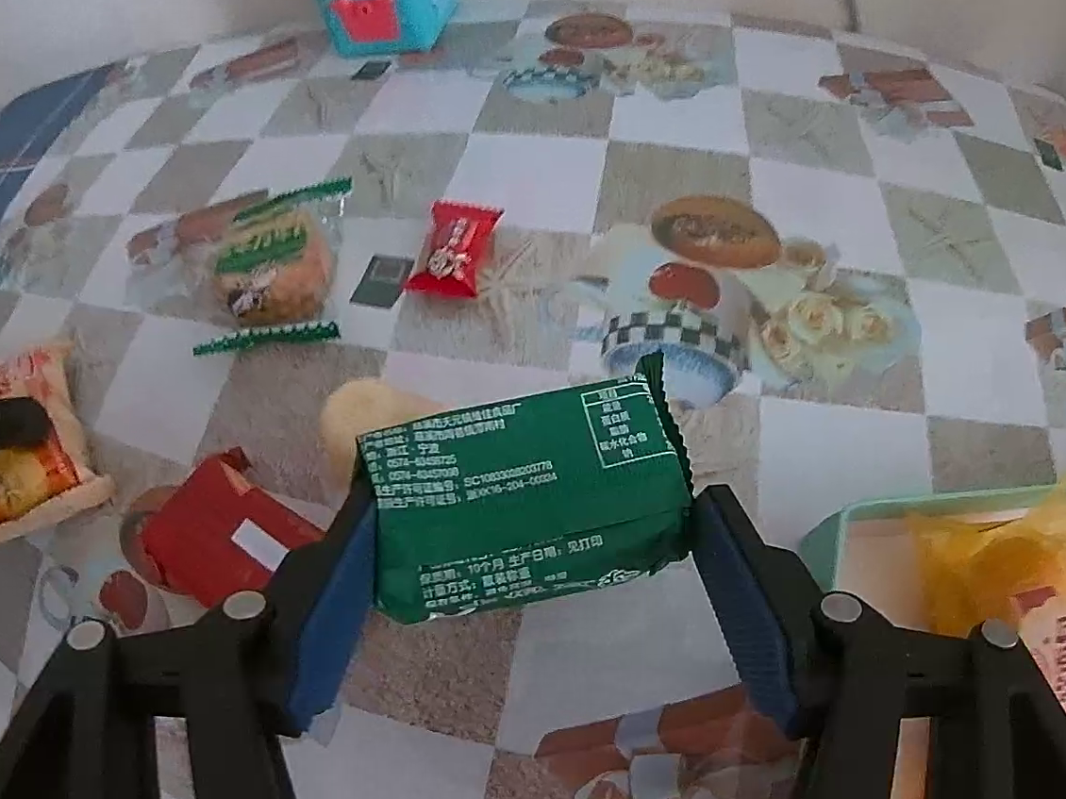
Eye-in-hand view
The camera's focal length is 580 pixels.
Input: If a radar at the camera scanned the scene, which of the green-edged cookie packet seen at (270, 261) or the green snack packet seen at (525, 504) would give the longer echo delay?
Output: The green-edged cookie packet.
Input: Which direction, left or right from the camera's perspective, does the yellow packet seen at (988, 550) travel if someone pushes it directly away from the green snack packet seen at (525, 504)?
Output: Right.
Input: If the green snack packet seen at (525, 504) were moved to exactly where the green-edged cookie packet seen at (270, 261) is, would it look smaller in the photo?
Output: Yes.
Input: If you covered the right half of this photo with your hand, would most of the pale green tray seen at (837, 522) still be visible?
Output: No.
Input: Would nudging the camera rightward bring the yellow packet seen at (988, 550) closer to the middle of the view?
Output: Yes.
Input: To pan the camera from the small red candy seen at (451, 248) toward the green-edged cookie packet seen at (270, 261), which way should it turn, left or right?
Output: Left.
